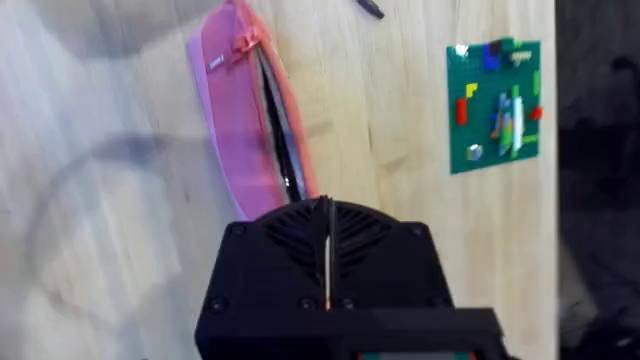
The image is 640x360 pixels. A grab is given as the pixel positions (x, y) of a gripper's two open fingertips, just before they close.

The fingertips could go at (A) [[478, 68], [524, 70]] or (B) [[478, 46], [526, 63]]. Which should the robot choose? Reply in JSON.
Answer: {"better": "B", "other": "slips"}

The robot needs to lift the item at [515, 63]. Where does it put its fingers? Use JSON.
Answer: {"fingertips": [[481, 42], [523, 65]]}

